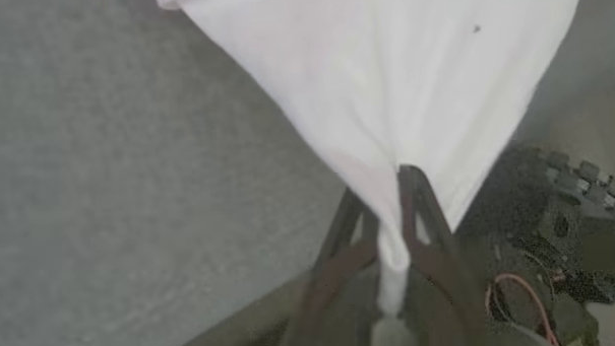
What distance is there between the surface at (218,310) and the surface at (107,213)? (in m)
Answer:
About 0.05 m, straight-line.
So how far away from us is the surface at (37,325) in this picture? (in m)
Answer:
That's 0.16 m.
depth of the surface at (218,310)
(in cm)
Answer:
Close to 18 cm.
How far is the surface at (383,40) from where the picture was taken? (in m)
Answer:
Approximately 0.13 m.
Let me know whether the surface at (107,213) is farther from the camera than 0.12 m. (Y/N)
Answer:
Y
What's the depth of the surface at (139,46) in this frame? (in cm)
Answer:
I'd say 16 cm.
